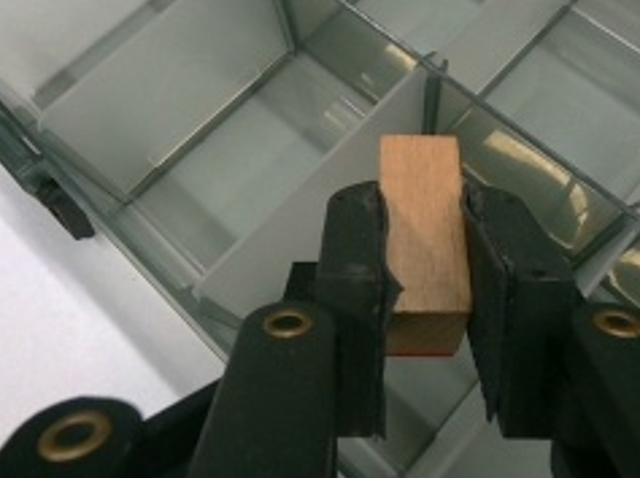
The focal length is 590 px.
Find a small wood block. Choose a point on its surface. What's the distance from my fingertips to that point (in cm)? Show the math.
Where the fingertips would meet: at (418, 230), depth ≈ 11.2 cm
Small wood block: at (425, 249), depth ≈ 8.7 cm
Forward = object depth − fingertip depth = 8.7 − 11.2 = -2.5 cm
Right of the fingertips ≈ -0.1 cm
Down from the fingertips ≈ 0.1 cm
Distance = √(forward² + right² + down²) = √((-2.5)² + (-0.1)² + 0.1²) = 2.5 cm
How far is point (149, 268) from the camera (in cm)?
10.3
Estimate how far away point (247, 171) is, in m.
0.15
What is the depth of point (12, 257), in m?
0.15
